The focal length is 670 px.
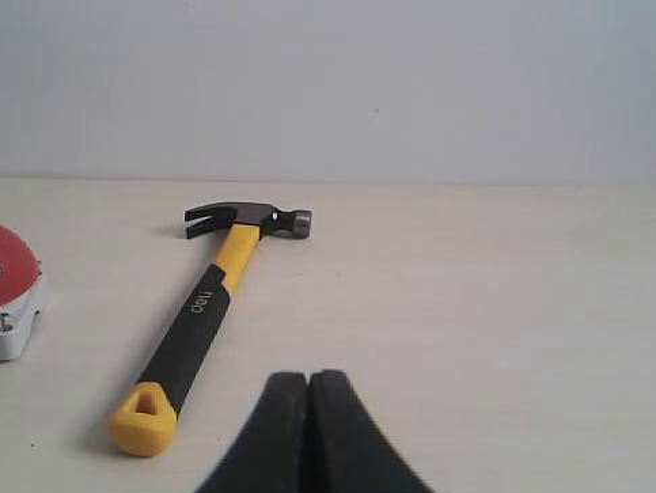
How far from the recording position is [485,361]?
446mm

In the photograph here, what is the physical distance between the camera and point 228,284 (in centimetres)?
47.6

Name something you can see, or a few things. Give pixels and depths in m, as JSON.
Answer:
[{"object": "hammer", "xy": [197, 317], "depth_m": 0.423}]

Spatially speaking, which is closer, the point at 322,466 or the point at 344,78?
the point at 322,466

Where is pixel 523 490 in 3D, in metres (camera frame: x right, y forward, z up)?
(0.100, 0.353, -0.125)

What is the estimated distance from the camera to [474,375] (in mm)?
433

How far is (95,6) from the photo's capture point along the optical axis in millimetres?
591

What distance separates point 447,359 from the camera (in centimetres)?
44.5

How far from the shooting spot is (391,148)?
68.4 cm

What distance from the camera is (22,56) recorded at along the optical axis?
24.04 inches

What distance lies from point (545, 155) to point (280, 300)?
13.96 inches

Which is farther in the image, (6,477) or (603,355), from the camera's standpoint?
(603,355)

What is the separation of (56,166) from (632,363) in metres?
0.547

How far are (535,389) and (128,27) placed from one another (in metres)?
0.458

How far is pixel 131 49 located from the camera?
2.009 feet

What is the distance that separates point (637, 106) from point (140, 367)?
53.9cm

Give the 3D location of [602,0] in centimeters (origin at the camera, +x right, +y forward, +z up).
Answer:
(24.8, 61.8, 22.3)

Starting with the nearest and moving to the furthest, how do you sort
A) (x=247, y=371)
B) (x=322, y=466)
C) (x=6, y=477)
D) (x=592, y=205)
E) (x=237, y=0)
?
1. (x=322, y=466)
2. (x=6, y=477)
3. (x=247, y=371)
4. (x=237, y=0)
5. (x=592, y=205)
